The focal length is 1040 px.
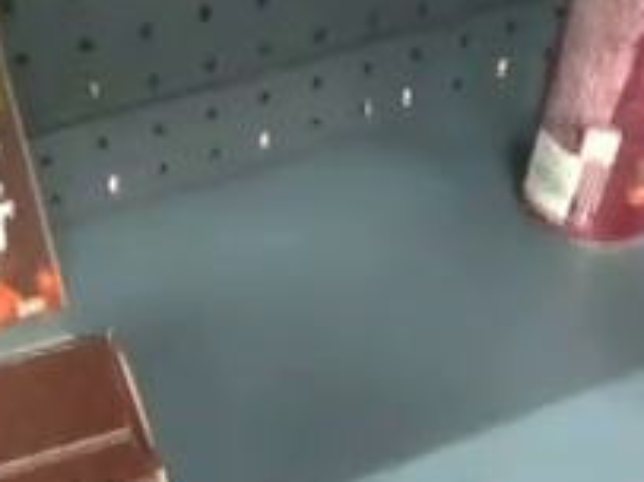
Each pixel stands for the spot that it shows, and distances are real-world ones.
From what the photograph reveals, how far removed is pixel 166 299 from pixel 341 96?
0.123 meters

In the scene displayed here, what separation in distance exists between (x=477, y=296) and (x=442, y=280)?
1.6cm

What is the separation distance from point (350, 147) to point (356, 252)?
6.5 cm

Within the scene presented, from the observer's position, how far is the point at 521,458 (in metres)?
0.388

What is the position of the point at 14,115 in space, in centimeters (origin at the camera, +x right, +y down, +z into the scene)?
(-10.4, -4.2, 35.2)

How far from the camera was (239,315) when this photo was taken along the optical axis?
1.400ft

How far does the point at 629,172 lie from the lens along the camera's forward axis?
0.426m

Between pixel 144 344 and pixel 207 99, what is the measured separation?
0.107m

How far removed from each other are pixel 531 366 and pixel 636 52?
0.405ft

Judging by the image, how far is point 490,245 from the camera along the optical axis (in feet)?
1.499

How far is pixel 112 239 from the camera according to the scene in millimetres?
454

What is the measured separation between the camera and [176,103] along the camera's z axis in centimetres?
44.0

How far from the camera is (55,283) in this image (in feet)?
1.365

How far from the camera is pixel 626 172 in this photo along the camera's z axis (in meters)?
0.426

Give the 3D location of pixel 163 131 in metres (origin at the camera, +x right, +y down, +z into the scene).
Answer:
(-0.068, -0.046, 0.447)

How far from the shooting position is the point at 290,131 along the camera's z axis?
478 millimetres

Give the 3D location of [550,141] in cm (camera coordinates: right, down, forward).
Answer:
(9.2, -4.0, 43.8)

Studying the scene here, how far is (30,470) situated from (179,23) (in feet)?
0.809
